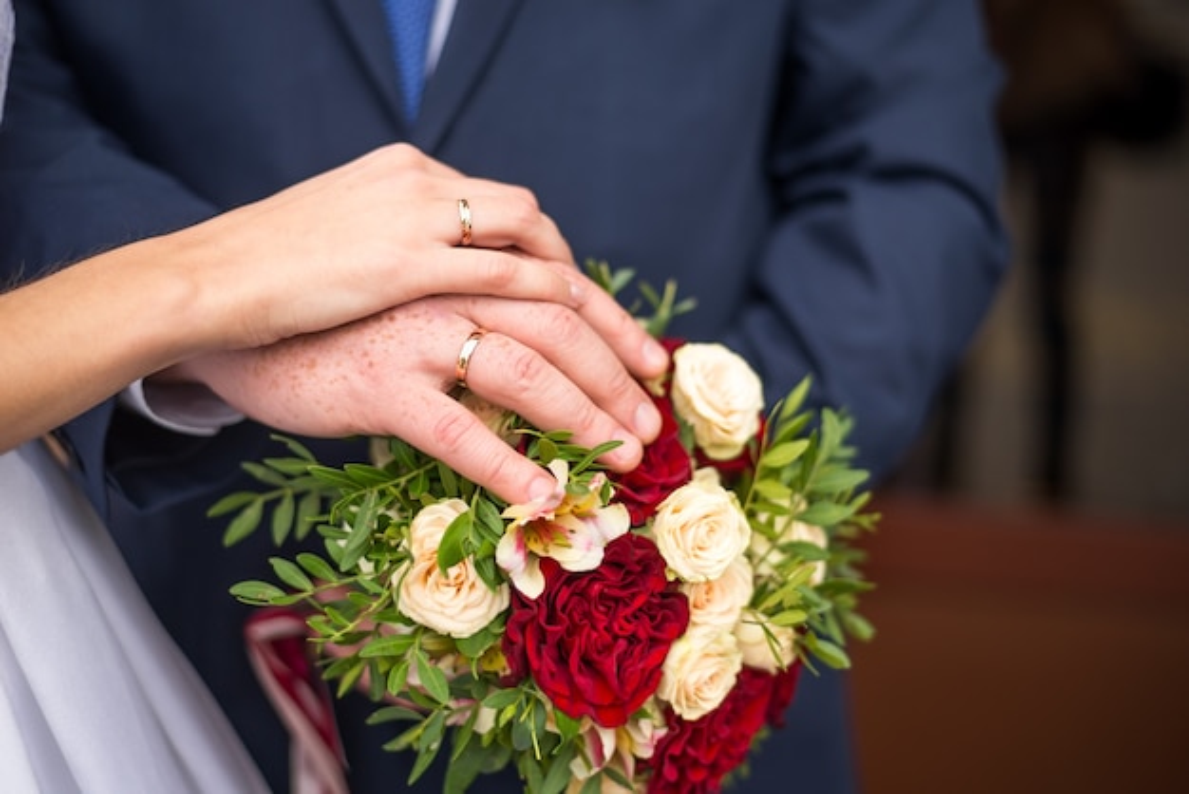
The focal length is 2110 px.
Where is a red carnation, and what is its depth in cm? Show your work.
Position in the image: (599, 631)
Edge pixels: (542, 688), (663, 567)
Apparent size = √((663 - 542)² + (688 - 567)²) = 171 px
Actual size ≈ 6.3 cm
Distance from the camera = focal length × actual size / apparent size = 2110 × 6.3 / 171 = 77.7 cm
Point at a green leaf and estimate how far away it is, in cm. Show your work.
Position in the image: (359, 532)
Edge pixels: (344, 570), (375, 492)
Apparent size = √((375 - 344)² + (570 - 492)²) = 84 px
Actual size ≈ 3.1 cm
Distance from the camera = focal length × actual size / apparent size = 2110 × 3.1 / 84 = 77.9 cm
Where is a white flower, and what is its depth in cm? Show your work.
Position in the image: (447, 587)
Edge pixels: (416, 515), (468, 635)
Apparent size = √((468 - 416)² + (635 - 515)²) = 131 px
Actual size ≈ 4.7 cm
Distance from the camera = focal length × actual size / apparent size = 2110 × 4.7 / 131 = 75.7 cm
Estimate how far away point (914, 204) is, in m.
1.004
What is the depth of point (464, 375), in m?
0.793
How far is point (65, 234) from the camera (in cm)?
88.2
